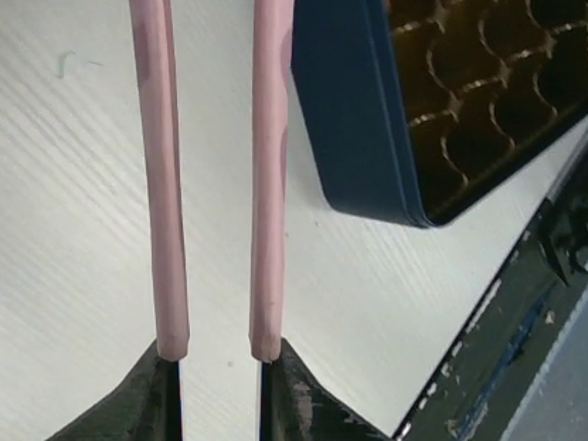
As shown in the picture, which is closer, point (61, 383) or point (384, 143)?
point (61, 383)

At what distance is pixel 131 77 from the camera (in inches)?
9.55

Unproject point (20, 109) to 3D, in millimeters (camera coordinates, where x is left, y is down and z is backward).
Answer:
(99, -40, -215)

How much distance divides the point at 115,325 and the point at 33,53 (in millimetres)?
113

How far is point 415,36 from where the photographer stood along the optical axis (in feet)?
0.966

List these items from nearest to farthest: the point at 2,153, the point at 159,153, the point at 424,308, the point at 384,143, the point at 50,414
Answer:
the point at 159,153 → the point at 2,153 → the point at 50,414 → the point at 384,143 → the point at 424,308

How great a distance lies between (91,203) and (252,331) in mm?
141

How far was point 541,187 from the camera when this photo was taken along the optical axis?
0.475m

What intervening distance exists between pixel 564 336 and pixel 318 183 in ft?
1.073

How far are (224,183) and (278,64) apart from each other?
0.583 ft

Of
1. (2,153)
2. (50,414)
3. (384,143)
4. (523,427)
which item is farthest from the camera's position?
(523,427)

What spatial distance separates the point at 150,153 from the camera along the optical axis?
0.346 feet

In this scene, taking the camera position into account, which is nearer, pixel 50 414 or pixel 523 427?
pixel 50 414

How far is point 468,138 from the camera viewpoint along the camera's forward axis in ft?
1.078

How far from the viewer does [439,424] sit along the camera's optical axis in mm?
436

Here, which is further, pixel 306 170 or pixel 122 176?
pixel 306 170

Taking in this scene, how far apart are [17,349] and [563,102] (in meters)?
0.306

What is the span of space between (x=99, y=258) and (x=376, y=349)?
19.4 cm

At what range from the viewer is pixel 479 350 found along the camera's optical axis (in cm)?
45.4

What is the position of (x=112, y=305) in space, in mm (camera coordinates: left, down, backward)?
(77, 36, -251)

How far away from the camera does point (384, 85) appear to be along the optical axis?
263 millimetres

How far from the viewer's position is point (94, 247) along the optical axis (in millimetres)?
242

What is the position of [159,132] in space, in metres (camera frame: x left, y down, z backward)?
(0.023, -0.015, -0.104)
